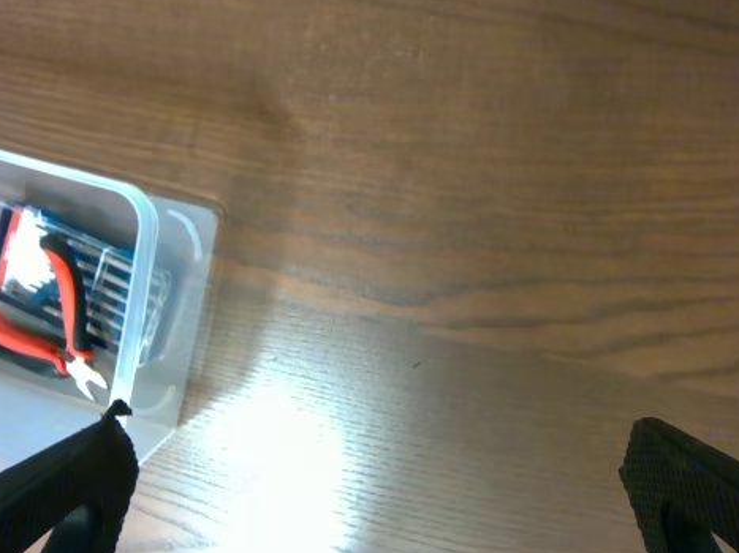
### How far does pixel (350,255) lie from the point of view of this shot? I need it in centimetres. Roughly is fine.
33 cm

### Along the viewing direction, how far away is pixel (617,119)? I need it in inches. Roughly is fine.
12 in

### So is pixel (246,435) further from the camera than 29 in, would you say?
No

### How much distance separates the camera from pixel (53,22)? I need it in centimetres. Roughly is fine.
35 cm

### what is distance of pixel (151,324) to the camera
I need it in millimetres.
357 mm

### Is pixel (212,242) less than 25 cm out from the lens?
No

